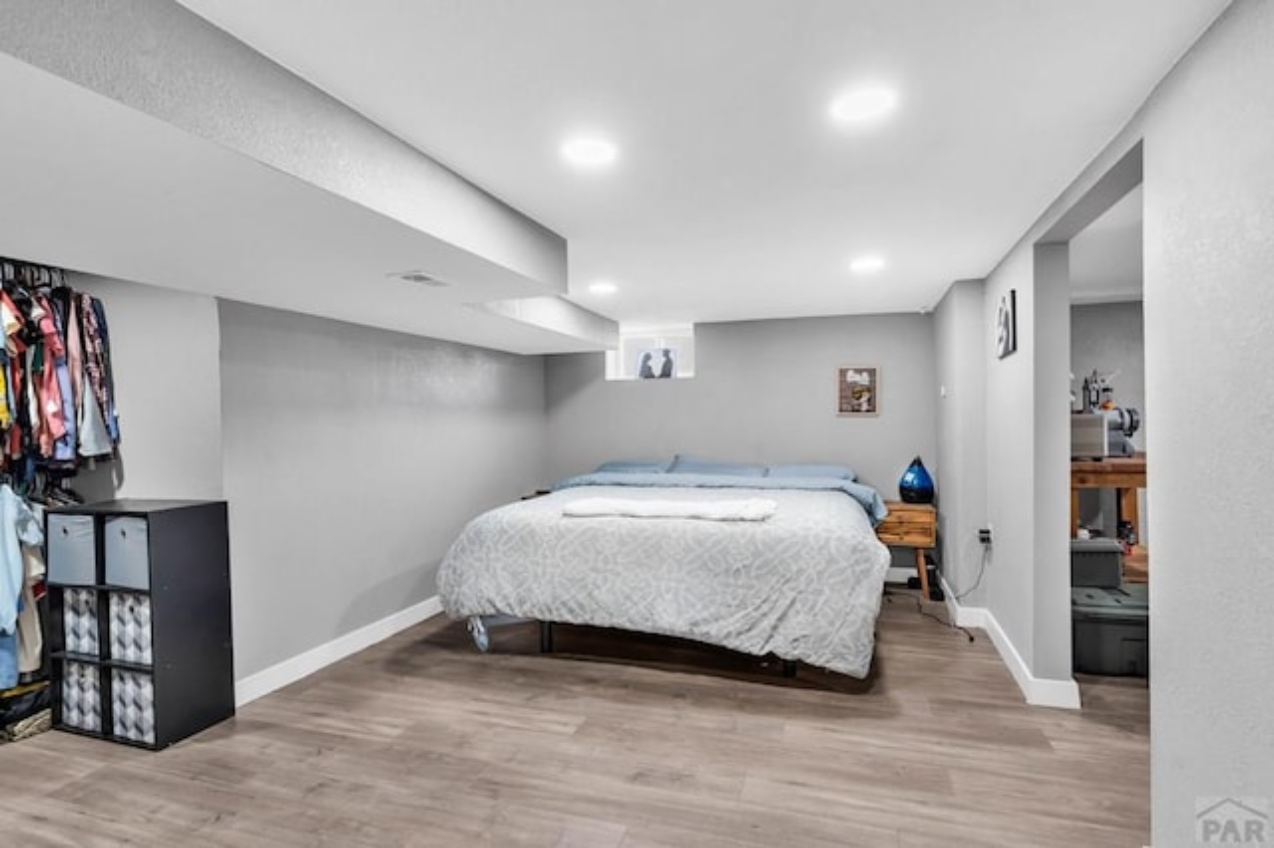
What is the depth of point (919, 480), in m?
4.793
